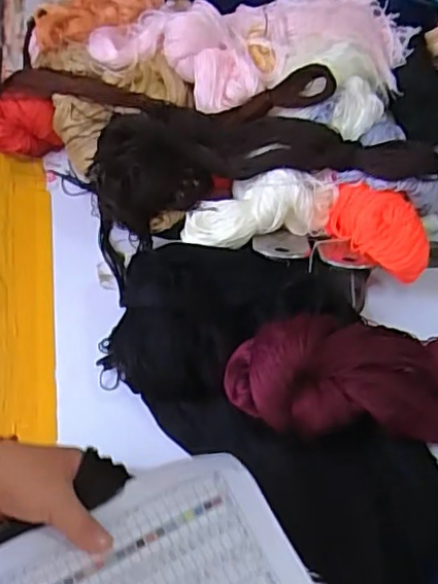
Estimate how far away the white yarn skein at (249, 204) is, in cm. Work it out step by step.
Endpoints: (184, 221), (332, 196)
True size ≈ 14.7 cm
Size in the image = sqrt((332 - 184)^2 + (221 - 196)^2) = 150 px
Focal length ≈ 620 px
Depth = focal length * true size / size in the image = 620 * 14.7 / 150 = 60.8 cm
